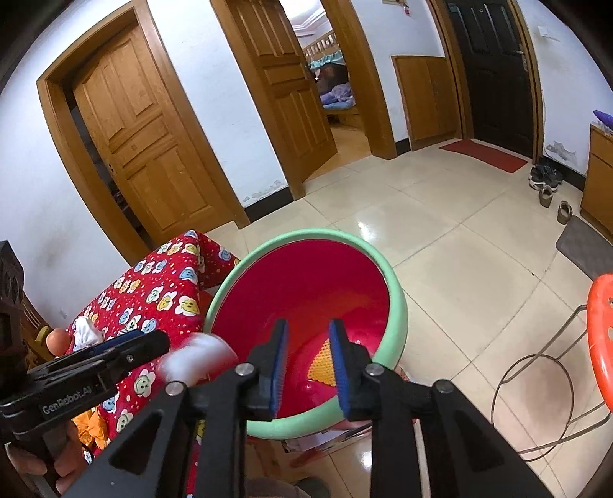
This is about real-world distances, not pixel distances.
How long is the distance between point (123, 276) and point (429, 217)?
4.185 ft

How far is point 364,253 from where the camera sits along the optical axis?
250mm

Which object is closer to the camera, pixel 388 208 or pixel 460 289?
pixel 460 289

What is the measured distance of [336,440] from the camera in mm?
320

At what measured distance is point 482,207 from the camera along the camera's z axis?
0.994 meters

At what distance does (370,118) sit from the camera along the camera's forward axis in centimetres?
165.5

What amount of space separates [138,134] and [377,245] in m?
1.777

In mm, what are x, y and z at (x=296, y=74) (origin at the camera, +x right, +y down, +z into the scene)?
(-91, -1663, 1540)

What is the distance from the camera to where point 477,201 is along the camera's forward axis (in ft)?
3.418

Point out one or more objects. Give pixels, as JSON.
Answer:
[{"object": "orange stool", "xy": [603, 329]}]

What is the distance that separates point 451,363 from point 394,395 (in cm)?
69.3

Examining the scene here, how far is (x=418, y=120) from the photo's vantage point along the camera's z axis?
1586 millimetres

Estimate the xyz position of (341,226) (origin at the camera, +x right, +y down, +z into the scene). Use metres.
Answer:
(0.189, -0.217, 1.262)

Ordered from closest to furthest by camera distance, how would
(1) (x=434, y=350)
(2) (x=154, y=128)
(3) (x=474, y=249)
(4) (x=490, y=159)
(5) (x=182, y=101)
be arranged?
(1) (x=434, y=350), (3) (x=474, y=249), (5) (x=182, y=101), (2) (x=154, y=128), (4) (x=490, y=159)

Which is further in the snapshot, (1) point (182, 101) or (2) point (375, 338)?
(1) point (182, 101)

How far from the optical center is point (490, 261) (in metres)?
0.759

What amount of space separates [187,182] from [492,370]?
1.990m

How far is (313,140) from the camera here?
6.232 feet
